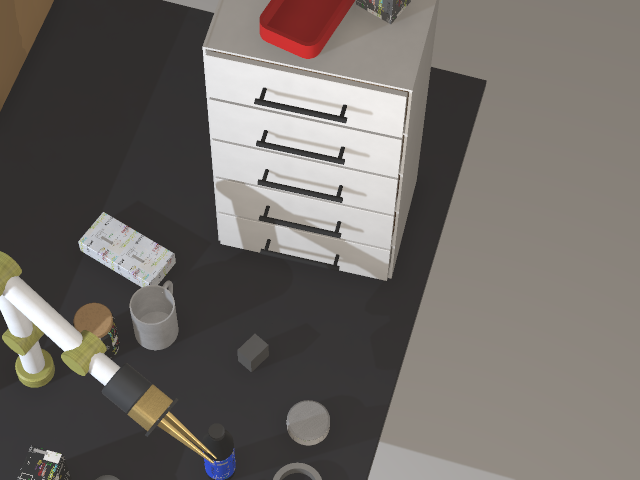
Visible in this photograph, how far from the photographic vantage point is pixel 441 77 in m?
3.55

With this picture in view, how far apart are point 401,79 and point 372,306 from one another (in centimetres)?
68.1

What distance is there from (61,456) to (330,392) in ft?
1.82

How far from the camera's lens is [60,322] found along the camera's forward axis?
112.51 inches

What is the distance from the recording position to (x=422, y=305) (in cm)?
427.5

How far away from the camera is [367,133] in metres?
2.83

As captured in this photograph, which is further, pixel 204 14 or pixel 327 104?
pixel 204 14

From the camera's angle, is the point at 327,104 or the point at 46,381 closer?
the point at 327,104

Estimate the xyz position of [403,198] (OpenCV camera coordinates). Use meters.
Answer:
(0.164, -0.082, 3.105)

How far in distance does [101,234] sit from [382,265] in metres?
0.59

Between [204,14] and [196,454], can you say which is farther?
[204,14]

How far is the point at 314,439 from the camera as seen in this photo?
121.09 inches

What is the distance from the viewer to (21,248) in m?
3.31

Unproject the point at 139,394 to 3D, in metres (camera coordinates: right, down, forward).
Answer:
(-0.326, 0.279, 2.854)

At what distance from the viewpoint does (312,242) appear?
3.22 m

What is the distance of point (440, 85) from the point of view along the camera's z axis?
353.9 cm

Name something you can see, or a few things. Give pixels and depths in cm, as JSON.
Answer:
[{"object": "mug", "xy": [154, 316], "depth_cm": 323.4}, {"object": "block", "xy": [253, 352], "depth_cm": 314.6}]

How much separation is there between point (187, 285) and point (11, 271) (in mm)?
528
